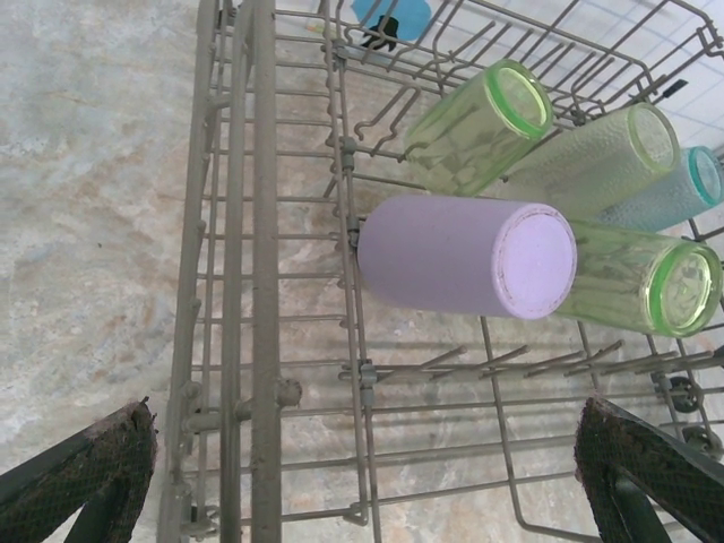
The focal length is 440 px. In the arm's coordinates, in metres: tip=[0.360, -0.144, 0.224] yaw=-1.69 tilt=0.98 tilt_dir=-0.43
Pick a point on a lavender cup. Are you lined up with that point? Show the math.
Lavender cup: pixel (453, 255)
Going straight down, the gripper lands at: (224, 461)
Error right in the picture ≈ 0.089 m
Error up in the picture ≈ 0.098 m
Picture right, in the arm's axes = (cos(yaw), sin(yaw)) = (cos(-1.69), sin(-1.69)) = (-0.119, -0.993)
Picture up, in the arm's axes = (-sin(yaw), cos(yaw)) = (0.993, -0.119)
Move = error right × picture right + error up × picture up = 0.089 × (-0.119, -0.993) + 0.098 × (0.993, -0.119) = (0.087, -0.100) m
Target = tip + move = (0.360, -0.144) + (0.087, -0.100) = (0.447, -0.244) m
Length of the move = √(0.087² + (-0.100)²) = 0.133 m
Lined up (within 0.02 m)? 0.133 ≥ 0.02, so no
